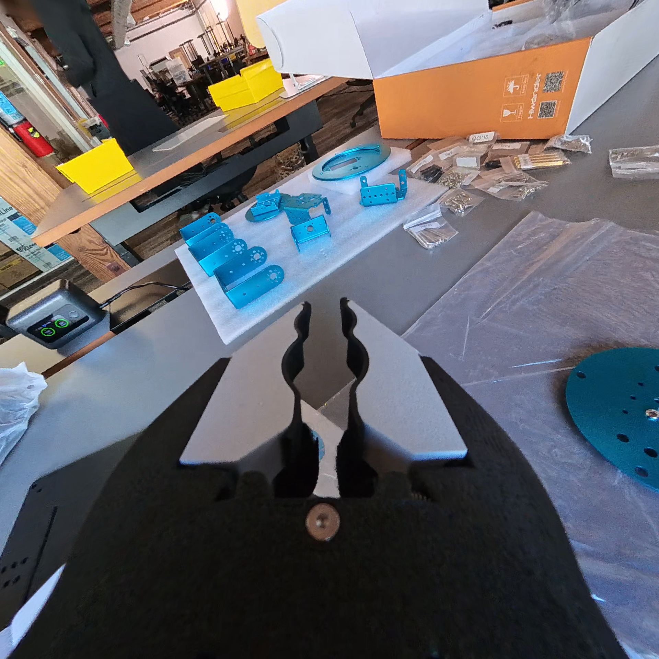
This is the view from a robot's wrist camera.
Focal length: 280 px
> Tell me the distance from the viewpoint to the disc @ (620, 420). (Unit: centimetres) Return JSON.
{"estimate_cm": 14.1}
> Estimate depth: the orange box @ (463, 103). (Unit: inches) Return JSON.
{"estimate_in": 14.6}
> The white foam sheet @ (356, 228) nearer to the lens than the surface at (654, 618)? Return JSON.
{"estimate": false}
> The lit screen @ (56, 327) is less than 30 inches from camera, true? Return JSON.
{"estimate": true}
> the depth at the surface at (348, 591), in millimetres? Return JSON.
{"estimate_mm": 42}
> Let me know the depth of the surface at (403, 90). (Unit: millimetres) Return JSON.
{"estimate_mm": 419}
